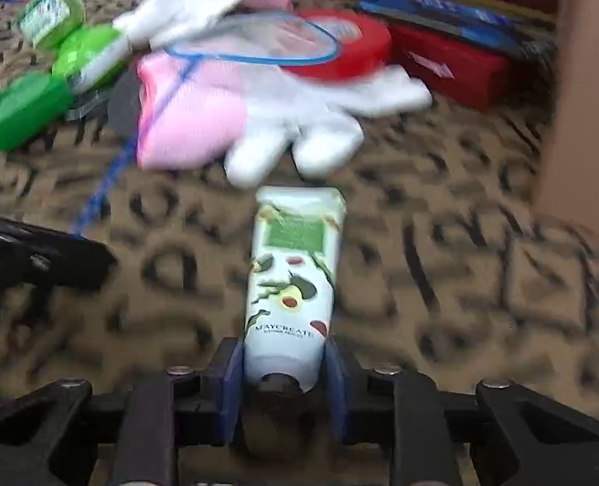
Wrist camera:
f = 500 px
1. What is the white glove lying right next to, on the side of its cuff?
The white glove's pink cuff is next to some green items on the patterned cloth.
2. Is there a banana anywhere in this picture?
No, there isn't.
3. Distance of the red tape located at (x=346, y=37) from the lens, in centimetres?
28.6
4. Is distance camera to the surface at (x=524, y=213) smaller than 50 cm?
Yes.
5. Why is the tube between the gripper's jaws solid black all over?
It isn't black all over; the tube is mostly white with green and fruit designs.
6. Does the surface at (x=423, y=9) fall at a range of less than 74 cm from the camera?
Yes.
7. From the viewpoint of this shot, is the tube located at (x=294, y=285) under 20 cm away?
Yes.
